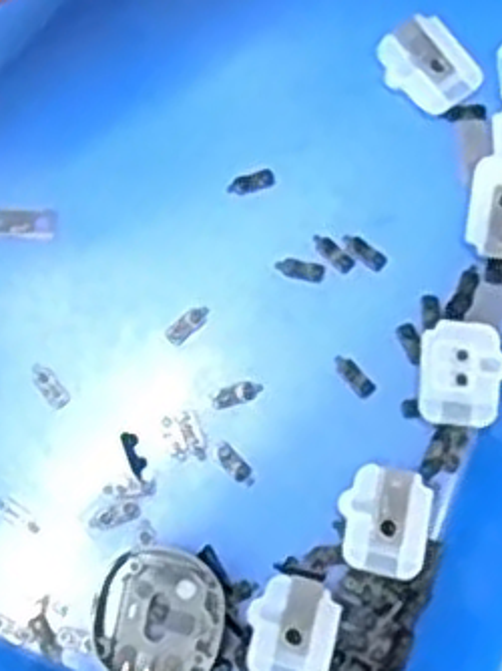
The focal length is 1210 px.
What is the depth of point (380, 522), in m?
0.242
